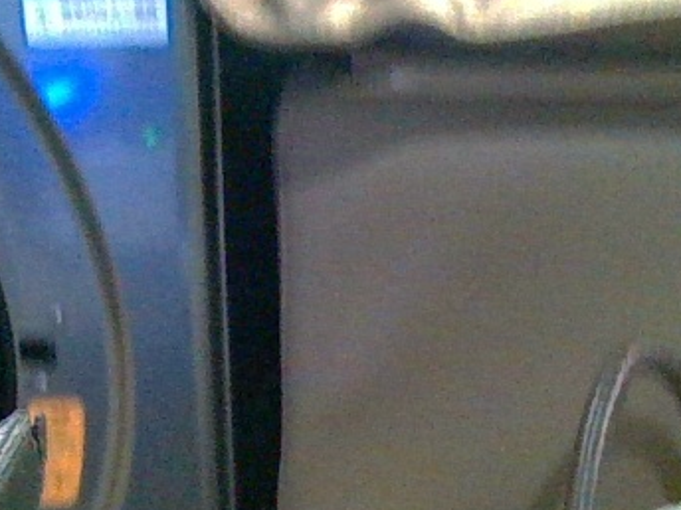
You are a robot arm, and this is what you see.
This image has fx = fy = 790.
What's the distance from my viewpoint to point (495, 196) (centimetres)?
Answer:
35.1
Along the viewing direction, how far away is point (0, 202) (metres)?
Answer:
0.359
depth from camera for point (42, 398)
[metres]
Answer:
0.393
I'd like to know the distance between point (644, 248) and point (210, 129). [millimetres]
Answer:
196
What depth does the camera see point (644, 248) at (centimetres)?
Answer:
35.2
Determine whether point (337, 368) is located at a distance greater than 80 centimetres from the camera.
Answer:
no
